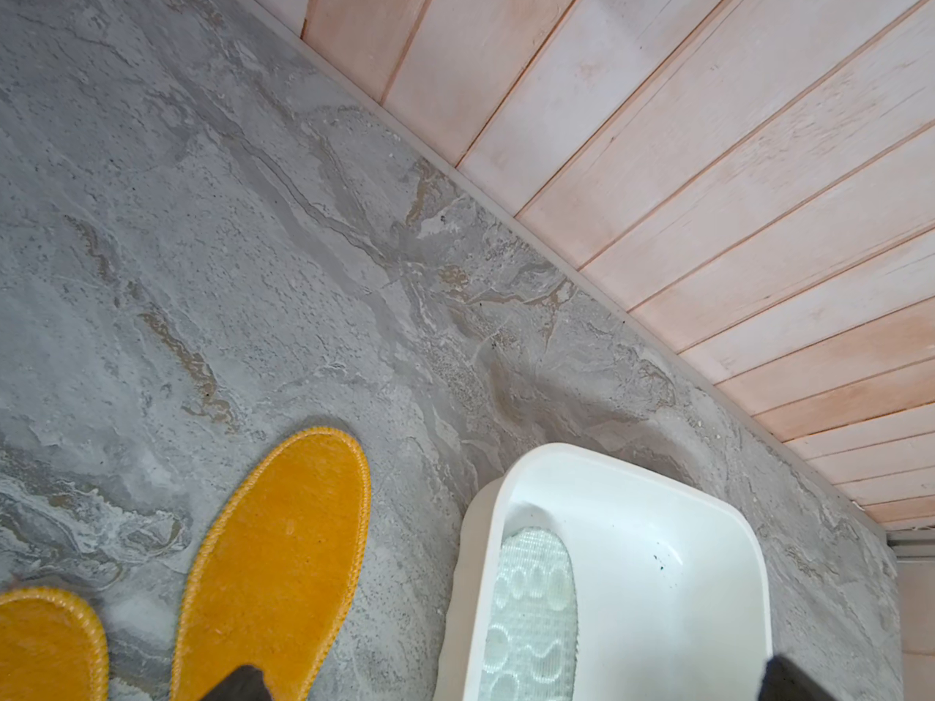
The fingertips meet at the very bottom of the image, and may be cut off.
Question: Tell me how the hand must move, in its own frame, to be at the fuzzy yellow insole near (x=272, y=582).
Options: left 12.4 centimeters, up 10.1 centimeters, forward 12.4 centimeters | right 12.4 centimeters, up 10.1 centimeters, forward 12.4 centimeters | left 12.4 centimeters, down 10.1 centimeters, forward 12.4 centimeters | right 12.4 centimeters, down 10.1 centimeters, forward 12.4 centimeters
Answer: left 12.4 centimeters, down 10.1 centimeters, forward 12.4 centimeters

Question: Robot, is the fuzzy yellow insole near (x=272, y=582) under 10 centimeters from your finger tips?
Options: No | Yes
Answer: No

